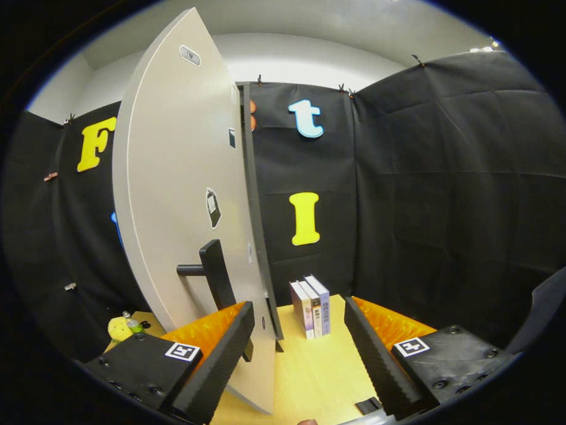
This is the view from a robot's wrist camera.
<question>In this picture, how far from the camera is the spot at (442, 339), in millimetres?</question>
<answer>55 millimetres</answer>
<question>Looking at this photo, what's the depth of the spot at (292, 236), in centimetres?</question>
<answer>102.0 centimetres</answer>
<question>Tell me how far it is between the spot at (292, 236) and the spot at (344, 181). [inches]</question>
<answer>17.4 inches</answer>
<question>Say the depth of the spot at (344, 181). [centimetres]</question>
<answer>105.6 centimetres</answer>
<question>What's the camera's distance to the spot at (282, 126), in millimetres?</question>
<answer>954 millimetres</answer>
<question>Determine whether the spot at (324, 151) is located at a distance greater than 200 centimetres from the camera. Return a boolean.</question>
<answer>false</answer>
